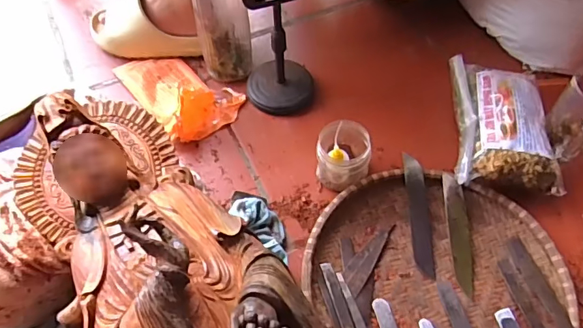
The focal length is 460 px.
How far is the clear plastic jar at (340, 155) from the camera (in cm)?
66.0
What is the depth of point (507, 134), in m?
0.67
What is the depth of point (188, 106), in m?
0.73
